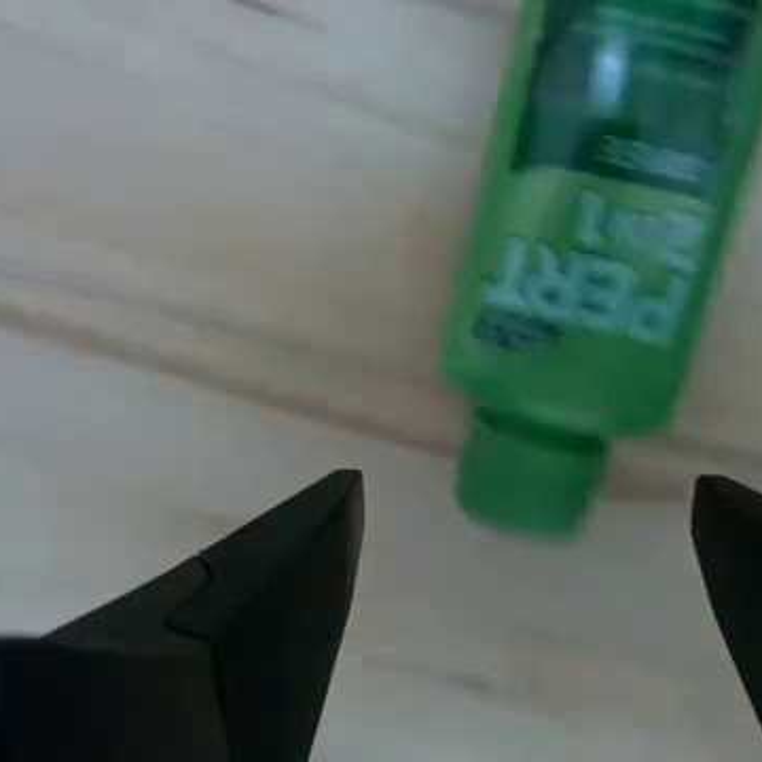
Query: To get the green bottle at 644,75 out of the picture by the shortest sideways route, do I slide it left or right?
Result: right
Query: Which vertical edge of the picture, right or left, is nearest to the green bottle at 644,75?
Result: right
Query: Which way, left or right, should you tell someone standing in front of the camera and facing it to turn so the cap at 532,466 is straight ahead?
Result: left
